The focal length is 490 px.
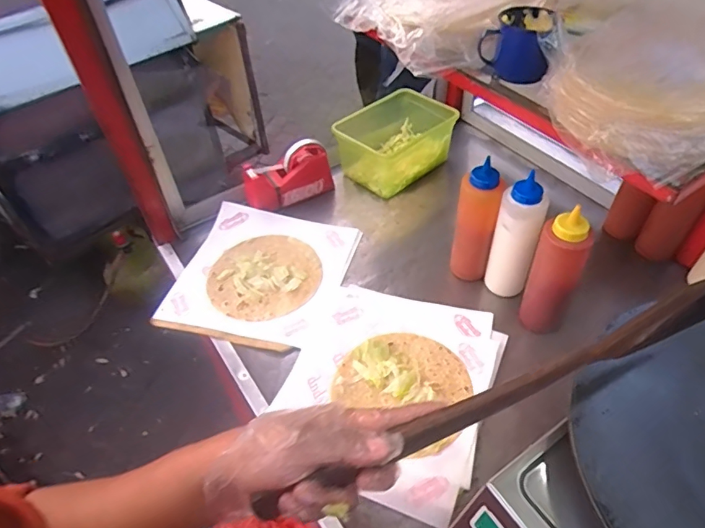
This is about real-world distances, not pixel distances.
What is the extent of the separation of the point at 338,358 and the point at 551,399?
0.28 meters

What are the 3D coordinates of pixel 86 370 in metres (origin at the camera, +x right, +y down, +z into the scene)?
(-1.039, 0.416, 1.957)

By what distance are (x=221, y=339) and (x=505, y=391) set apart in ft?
1.50

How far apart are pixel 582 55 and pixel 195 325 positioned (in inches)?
24.50

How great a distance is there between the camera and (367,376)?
25.59 inches

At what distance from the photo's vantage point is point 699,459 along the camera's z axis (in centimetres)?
41.5

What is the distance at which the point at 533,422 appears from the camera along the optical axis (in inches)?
22.56

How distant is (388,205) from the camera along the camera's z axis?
3.033 feet

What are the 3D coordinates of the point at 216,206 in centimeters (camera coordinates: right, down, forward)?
(-24.3, -10.3, 88.8)

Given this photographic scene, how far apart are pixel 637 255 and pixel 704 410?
0.42 metres

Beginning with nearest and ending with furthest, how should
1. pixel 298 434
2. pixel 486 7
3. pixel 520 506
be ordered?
pixel 298 434, pixel 520 506, pixel 486 7

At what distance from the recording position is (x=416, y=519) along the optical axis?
20.77 inches

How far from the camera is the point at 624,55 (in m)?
0.52

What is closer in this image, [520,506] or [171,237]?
[520,506]

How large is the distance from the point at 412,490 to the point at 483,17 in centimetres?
63.8

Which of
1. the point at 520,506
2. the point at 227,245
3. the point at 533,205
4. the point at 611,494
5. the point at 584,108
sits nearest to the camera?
the point at 611,494

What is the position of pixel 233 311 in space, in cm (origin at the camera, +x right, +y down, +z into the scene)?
(-18.0, 7.3, 74.9)

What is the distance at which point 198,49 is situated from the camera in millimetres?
2033

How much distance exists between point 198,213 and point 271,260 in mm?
187

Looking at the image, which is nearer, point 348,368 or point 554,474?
point 554,474

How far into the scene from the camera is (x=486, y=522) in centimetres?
44.4

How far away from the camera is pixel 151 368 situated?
6.460 ft

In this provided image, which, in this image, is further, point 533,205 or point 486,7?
point 486,7
